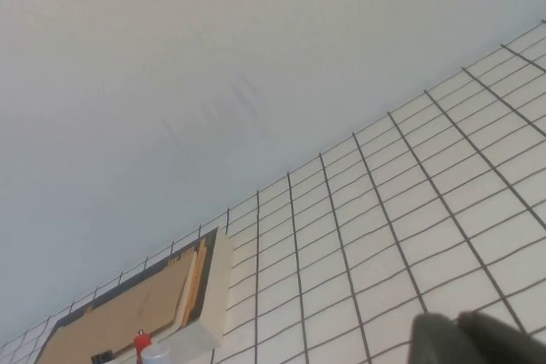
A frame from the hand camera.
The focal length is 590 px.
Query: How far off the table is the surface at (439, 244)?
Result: It's 0.0 cm up.
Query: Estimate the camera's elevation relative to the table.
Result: It's 27.2 cm up.
